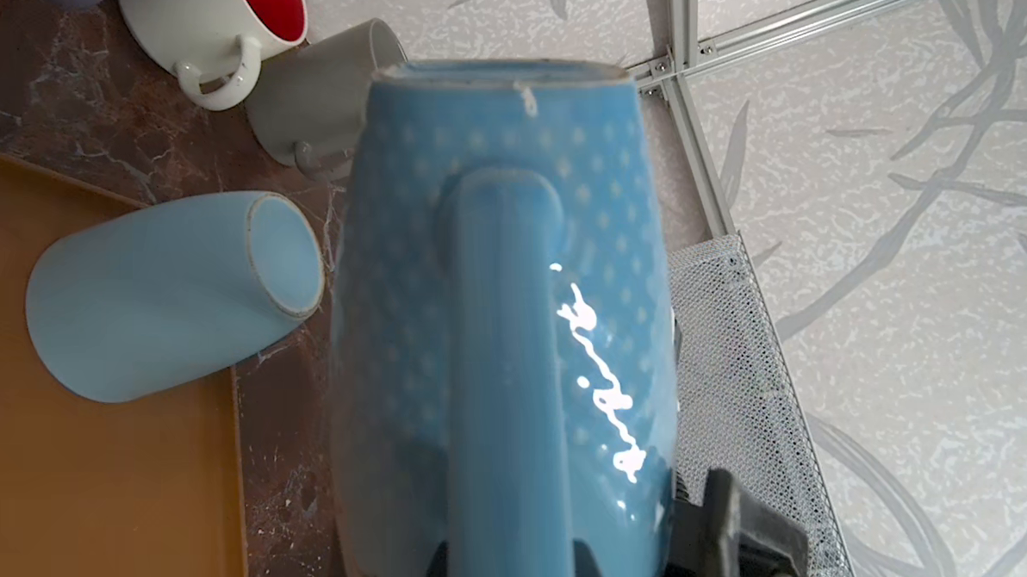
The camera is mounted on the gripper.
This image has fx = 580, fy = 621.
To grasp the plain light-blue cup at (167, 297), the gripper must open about 7.6 cm.
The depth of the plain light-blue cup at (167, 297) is 24.5 cm.
